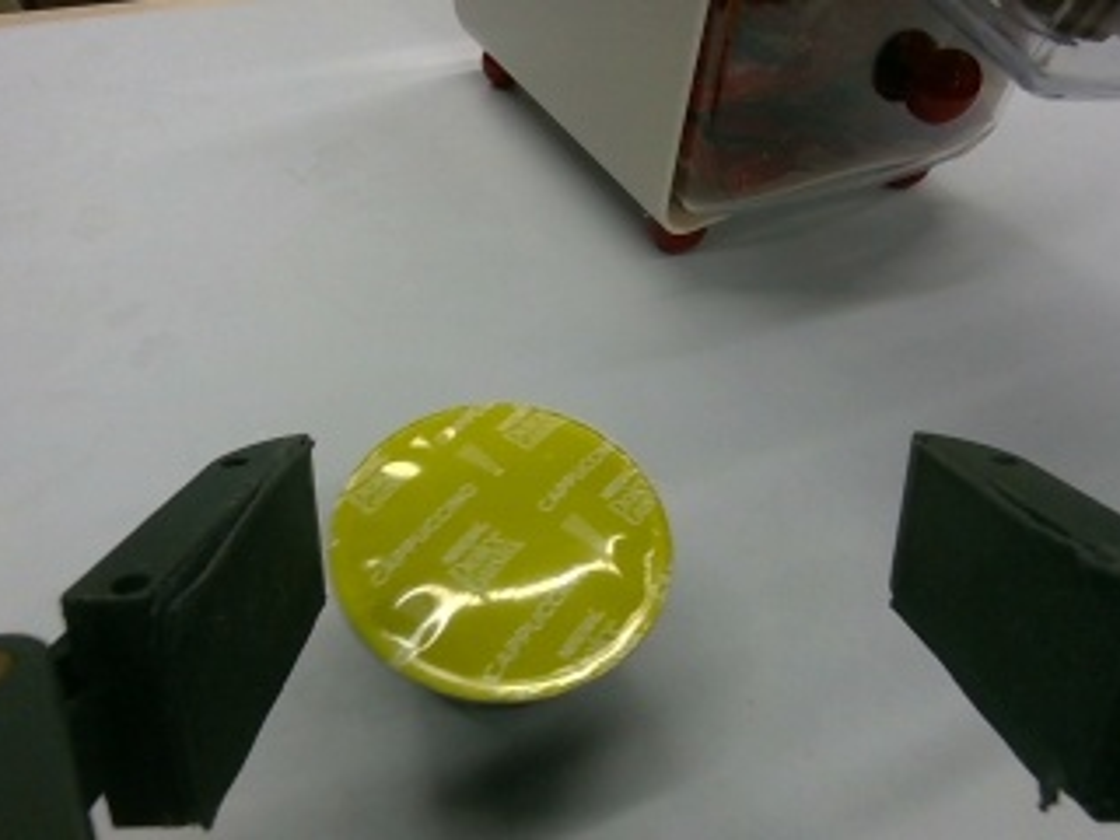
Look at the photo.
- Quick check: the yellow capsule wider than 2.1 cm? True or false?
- true
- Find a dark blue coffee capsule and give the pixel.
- I can't answer that: there isn't a dark blue coffee capsule in the photo.
